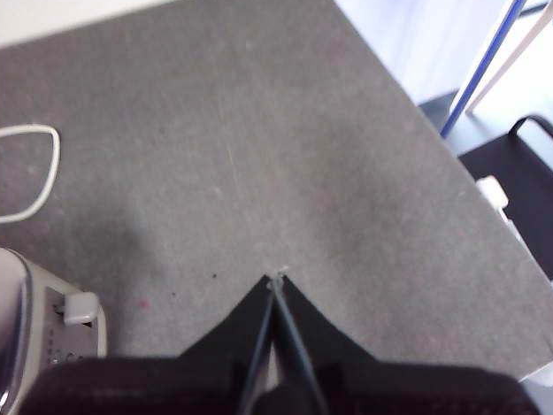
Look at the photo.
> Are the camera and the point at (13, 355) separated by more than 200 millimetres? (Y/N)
Y.
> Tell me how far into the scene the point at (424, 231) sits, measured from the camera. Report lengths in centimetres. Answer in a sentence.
In this image, the depth of the point at (424, 231) is roughly 52 centimetres.
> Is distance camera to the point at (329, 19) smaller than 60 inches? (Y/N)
Y.
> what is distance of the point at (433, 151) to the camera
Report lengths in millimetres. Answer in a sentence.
The point at (433, 151) has a depth from the camera of 571 millimetres.
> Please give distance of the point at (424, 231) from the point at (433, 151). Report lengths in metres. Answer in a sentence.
The segment joining the point at (424, 231) and the point at (433, 151) has a length of 0.13 metres.
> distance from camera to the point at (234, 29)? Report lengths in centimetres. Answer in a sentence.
Seen from the camera, the point at (234, 29) lies at a depth of 68 centimetres.
